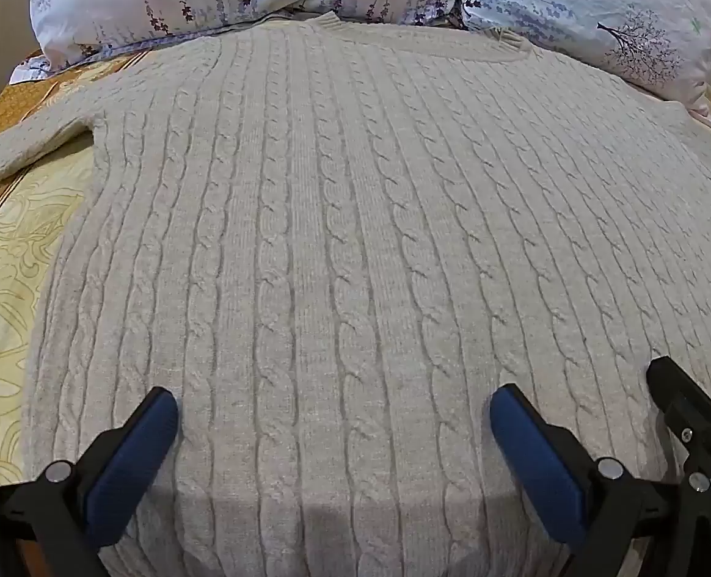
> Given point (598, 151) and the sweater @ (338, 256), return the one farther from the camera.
point (598, 151)
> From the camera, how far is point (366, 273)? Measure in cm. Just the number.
13.5
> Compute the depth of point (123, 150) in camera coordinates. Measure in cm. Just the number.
16.9
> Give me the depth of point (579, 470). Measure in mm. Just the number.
65
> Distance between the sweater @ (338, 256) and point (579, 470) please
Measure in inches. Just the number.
4.1
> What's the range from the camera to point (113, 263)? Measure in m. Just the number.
0.130
